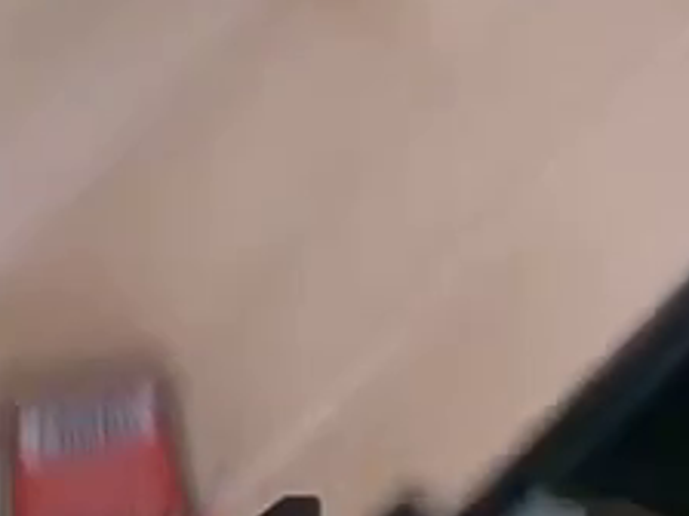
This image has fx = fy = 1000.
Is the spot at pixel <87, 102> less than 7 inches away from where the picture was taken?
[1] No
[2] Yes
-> 1
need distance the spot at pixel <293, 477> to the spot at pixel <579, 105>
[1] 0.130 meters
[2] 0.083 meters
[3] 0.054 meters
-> 1
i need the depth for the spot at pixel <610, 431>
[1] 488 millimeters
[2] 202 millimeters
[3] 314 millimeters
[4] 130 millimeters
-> 3
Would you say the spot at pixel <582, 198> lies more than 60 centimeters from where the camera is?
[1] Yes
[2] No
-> 2
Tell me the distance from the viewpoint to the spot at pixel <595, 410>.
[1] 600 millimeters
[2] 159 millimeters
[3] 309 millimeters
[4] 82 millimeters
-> 3
